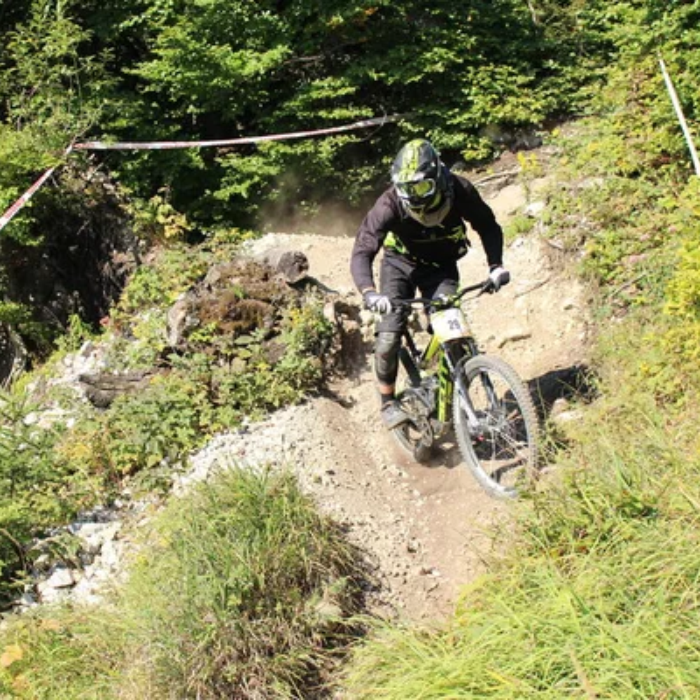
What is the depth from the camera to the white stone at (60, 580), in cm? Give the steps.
Opposite edges: (39, 584), (76, 581)
Physical span parallel to the image plane ~ 24.2 cm
Apparent span = sqrt((76 - 39)**2 + (584 - 581)**2) = 37 px
Focal length ~ 760 px
Depth = focal length * physical span / apparent span = 760 * 24.2 / 37 = 497.1 cm
